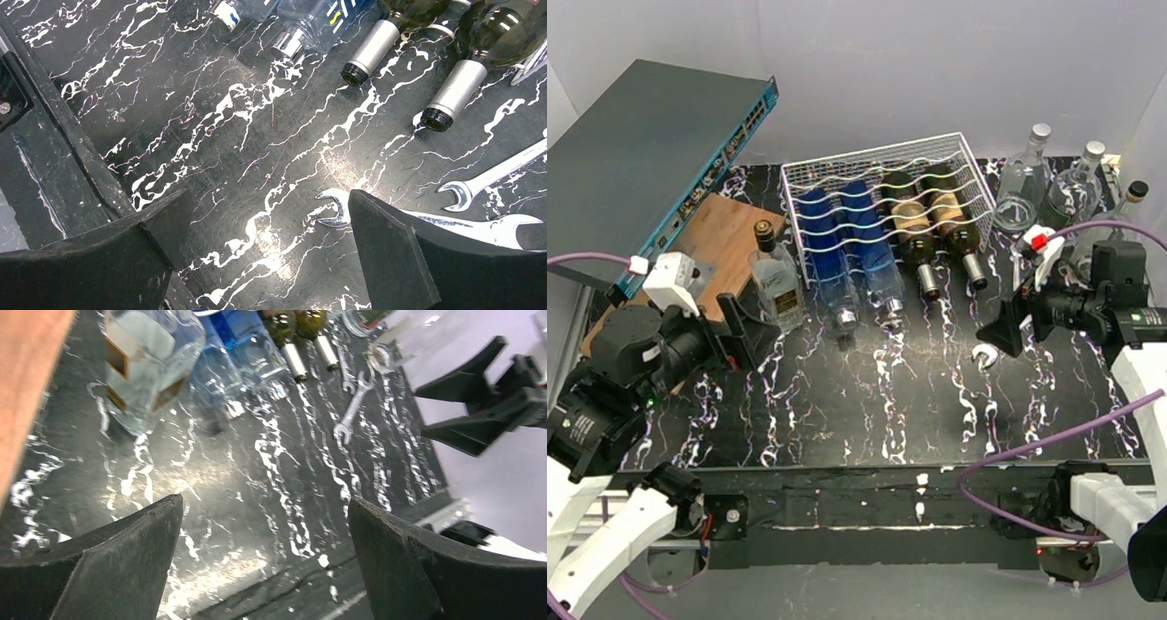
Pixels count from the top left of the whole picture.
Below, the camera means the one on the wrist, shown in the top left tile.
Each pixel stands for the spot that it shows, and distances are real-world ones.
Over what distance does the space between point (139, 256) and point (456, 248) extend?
0.300 ft

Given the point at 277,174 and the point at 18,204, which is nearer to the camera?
the point at 277,174

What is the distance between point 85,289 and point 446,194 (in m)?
0.327

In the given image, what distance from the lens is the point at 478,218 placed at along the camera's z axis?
287 millimetres

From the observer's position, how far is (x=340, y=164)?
0.326 metres

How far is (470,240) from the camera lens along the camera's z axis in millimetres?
78

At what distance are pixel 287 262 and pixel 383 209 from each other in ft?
0.770

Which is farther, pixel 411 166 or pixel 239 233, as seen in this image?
pixel 239 233

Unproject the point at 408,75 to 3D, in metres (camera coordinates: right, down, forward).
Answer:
(0.159, -0.098, 0.329)

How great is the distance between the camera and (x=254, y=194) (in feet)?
1.113

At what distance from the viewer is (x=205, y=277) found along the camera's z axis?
0.333m

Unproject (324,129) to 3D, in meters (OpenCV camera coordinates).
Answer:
(0.060, -0.035, 0.337)

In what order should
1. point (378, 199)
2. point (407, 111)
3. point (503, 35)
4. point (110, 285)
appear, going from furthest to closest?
point (407, 111), point (503, 35), point (378, 199), point (110, 285)

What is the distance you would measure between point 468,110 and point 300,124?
7.43 inches

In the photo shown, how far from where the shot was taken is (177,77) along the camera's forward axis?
0.392m

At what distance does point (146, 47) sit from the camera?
41.2 cm

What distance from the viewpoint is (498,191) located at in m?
0.288
